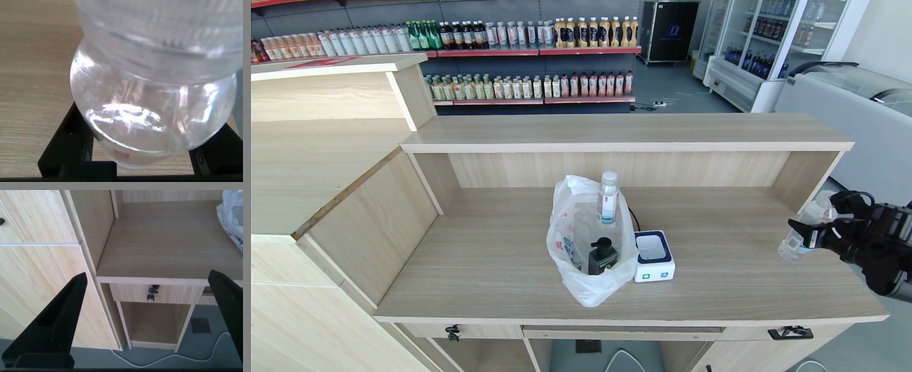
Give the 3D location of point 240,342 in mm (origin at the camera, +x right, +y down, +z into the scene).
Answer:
(67, 35, 88)

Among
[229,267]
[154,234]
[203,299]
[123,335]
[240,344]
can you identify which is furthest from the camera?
[123,335]

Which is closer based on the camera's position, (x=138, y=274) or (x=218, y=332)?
(x=138, y=274)

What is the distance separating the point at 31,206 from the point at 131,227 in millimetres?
331

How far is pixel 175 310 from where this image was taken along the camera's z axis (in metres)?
0.897

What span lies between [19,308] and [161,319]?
0.657m

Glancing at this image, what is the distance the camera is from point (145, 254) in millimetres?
485

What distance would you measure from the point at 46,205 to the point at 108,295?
0.324 m

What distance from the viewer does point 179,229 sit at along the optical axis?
551 millimetres

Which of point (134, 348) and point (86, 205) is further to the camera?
point (134, 348)

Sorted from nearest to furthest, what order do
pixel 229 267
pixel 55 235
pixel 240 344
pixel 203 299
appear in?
pixel 240 344
pixel 55 235
pixel 229 267
pixel 203 299

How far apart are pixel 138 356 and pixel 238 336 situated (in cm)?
88.5

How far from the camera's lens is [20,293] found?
555 millimetres

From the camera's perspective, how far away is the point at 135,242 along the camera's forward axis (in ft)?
1.723

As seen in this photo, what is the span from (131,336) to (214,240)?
599 mm

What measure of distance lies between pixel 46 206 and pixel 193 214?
0.507 m

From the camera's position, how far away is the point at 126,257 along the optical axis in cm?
48.7

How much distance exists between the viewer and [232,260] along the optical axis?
1.441ft

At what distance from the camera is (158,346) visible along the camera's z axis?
86.1 cm

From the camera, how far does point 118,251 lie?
0.506 meters

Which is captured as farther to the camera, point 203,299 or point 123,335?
point 123,335

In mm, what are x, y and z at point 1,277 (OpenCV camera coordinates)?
(-350, -9, 505)

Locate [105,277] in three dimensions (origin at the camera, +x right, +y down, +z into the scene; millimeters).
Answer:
(-41, -8, 449)
